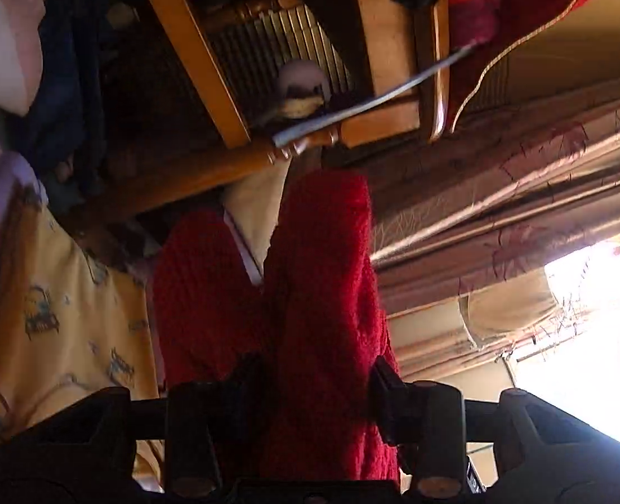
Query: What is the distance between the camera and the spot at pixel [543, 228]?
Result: 27.4 inches
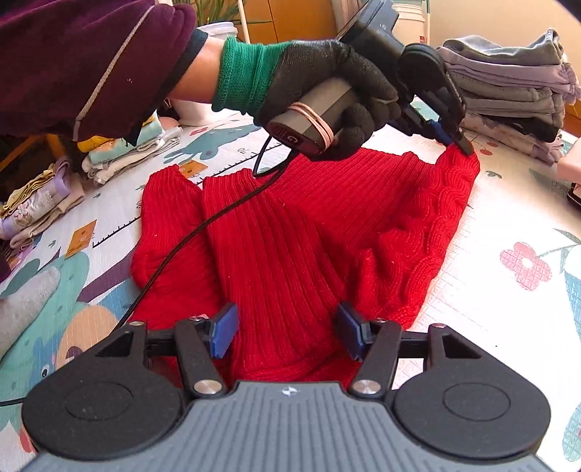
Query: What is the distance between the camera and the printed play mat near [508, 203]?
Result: 9.0 inches
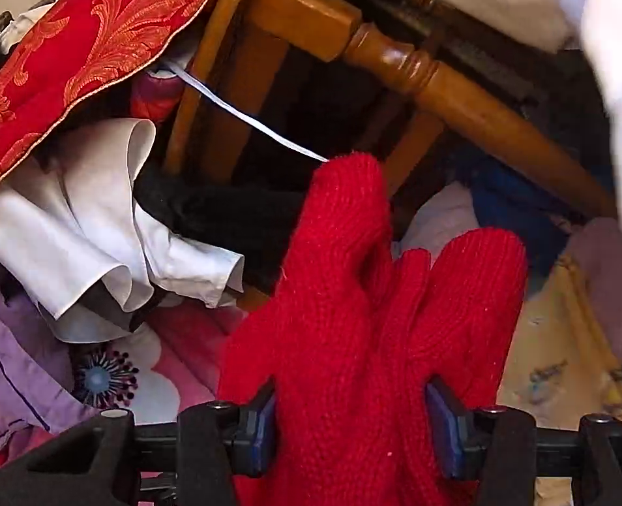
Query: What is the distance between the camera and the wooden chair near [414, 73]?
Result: 13.4 inches
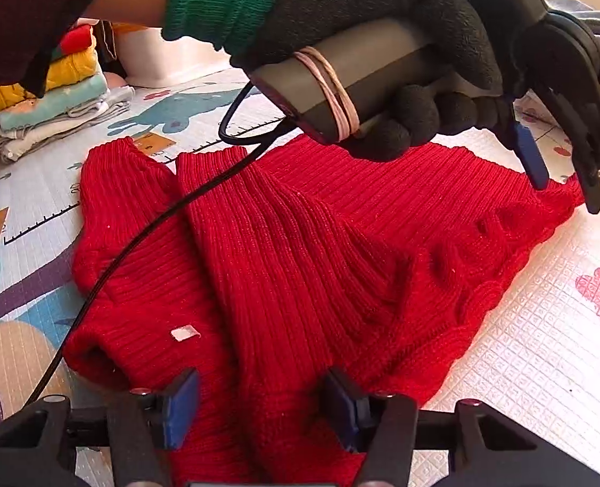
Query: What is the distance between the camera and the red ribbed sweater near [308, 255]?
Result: 8.3 inches
